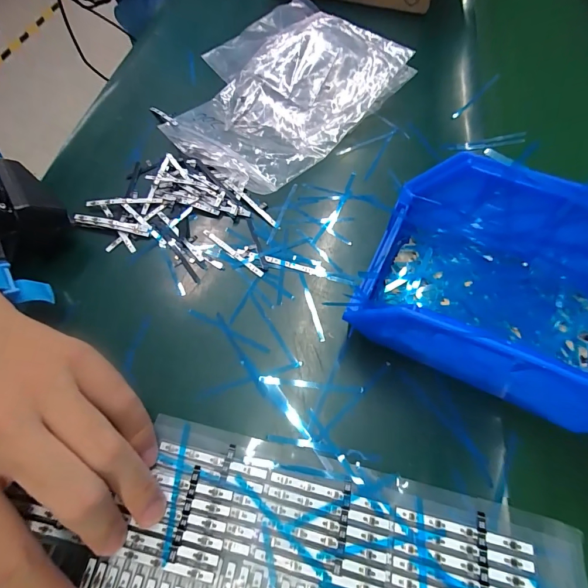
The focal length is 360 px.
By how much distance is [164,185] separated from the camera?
0.28 meters

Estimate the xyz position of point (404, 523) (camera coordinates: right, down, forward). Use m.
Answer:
(0.053, 0.110, 0.185)

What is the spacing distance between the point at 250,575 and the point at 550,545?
14.3 centimetres

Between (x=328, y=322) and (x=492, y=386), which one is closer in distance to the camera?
(x=492, y=386)

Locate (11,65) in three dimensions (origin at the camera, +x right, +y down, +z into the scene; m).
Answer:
(-1.321, -1.068, 1.548)

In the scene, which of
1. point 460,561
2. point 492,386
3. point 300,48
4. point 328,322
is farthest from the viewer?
point 300,48

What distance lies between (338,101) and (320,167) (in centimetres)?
6.9

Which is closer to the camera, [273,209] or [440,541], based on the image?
[440,541]

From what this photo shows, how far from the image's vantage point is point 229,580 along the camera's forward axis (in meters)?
0.18

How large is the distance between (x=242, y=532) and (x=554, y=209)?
23.1cm

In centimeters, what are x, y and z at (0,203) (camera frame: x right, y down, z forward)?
(-19.1, -5.9, 22.1)

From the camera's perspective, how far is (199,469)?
0.638 ft

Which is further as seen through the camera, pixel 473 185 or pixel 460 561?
pixel 473 185

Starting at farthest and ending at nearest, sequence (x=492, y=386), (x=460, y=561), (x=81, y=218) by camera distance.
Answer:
(x=81, y=218) > (x=492, y=386) > (x=460, y=561)

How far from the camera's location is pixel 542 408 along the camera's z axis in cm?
19.1

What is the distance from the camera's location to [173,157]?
293mm

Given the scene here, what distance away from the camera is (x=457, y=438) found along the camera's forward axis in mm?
202

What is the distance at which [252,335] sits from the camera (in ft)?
0.75

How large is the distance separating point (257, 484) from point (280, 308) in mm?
100

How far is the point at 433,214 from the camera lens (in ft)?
0.77

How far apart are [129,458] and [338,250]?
0.18 metres

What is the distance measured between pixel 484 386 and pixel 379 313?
79 millimetres

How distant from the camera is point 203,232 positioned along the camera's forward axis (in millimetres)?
266
